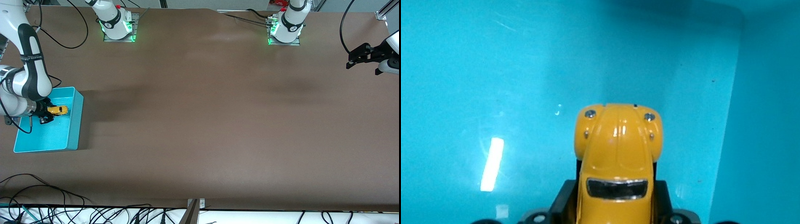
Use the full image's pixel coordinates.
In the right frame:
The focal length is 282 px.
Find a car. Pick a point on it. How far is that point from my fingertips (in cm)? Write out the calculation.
Where the fingertips would meet: at (616, 196), depth: about 16.4 cm
Car: at (616, 188), depth: about 13.1 cm
Ahead = object depth - fingertip depth = 13.1 - 16.4 = -3.3 cm
Right of the fingertips: about 0.2 cm
Down from the fingertips: about -1.6 cm
Distance = sqrt(ahead^2 + right^2 + down^2) = sqrt((-3.3)^2 + 0.2^2 + (-1.6)^2) = 3.7 cm
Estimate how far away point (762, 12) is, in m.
0.242
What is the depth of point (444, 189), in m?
0.218
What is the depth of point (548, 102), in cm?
23.1
